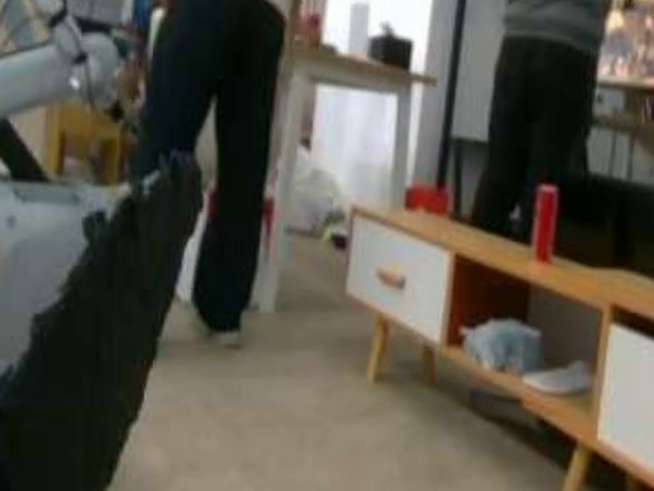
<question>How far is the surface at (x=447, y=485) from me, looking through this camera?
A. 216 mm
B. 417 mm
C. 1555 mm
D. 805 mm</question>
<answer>C</answer>
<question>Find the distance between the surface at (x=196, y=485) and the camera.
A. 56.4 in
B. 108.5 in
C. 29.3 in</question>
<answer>A</answer>
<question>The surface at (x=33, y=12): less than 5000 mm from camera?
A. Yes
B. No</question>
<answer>A</answer>
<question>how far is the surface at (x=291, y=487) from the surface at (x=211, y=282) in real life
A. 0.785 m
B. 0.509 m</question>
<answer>A</answer>
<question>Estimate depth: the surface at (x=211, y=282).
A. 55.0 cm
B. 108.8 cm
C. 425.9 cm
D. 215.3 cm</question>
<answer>D</answer>
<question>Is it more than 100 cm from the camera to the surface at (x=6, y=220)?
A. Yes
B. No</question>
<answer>A</answer>
